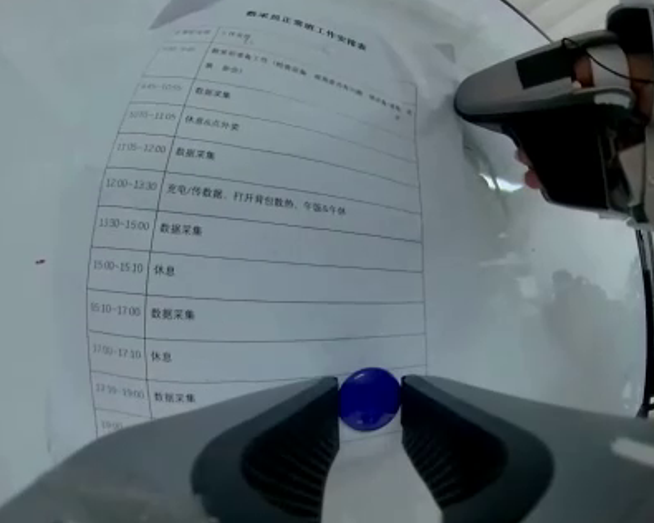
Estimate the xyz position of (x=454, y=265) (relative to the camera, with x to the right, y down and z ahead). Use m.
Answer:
(0.079, 0.003, 0.143)

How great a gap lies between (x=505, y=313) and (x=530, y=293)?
3.7cm

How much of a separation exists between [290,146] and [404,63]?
0.116m

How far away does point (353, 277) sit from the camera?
12.3cm

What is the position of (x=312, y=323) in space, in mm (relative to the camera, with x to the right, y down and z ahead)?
(-7, 29, 114)

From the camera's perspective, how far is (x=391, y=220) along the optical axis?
0.434ft

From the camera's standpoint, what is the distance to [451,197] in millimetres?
146

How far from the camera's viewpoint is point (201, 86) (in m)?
0.104

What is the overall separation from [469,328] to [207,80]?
20.8cm

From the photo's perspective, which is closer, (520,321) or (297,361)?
(297,361)

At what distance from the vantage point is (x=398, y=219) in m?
0.133

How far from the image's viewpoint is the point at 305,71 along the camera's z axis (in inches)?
4.84

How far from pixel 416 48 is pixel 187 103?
0.171 m

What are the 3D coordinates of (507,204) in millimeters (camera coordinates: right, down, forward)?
(142, -45, 164)

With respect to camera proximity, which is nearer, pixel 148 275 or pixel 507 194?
pixel 148 275

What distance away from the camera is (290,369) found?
0.356 feet

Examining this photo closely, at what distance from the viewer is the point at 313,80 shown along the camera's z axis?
0.408ft

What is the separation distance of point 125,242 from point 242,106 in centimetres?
8.2

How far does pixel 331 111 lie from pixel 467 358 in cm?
17.0

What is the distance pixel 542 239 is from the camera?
174mm

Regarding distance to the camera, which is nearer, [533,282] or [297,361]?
[297,361]
